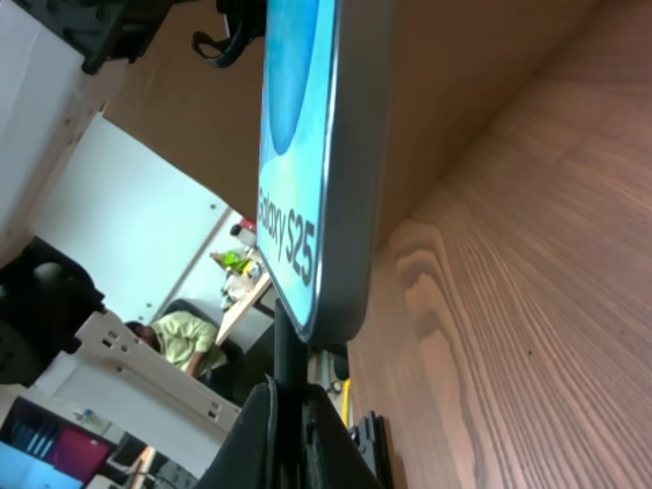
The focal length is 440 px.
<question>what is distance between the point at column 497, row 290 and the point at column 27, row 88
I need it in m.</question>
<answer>~0.481 m.</answer>
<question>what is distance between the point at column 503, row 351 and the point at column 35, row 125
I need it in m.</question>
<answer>~0.446 m.</answer>
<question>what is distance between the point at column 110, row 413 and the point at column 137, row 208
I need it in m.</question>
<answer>~2.076 m.</answer>
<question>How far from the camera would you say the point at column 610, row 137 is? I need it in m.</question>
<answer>~0.506 m.</answer>
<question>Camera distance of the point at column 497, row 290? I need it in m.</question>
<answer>~0.517 m.</answer>
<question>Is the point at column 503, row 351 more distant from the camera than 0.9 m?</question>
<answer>No.</answer>
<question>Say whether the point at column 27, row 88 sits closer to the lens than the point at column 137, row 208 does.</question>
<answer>Yes.</answer>
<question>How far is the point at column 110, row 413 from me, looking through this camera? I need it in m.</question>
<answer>~0.334 m.</answer>
